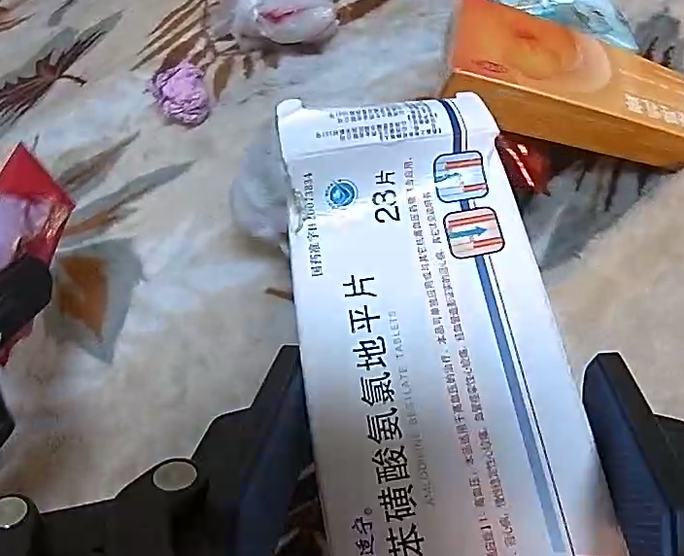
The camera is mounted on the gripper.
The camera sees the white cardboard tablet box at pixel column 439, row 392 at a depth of 10.8 cm.
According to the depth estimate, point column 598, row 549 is 8.7 cm from the camera.
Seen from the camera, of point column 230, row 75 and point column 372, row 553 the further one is point column 230, row 75.
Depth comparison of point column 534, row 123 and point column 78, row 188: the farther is point column 78, row 188.
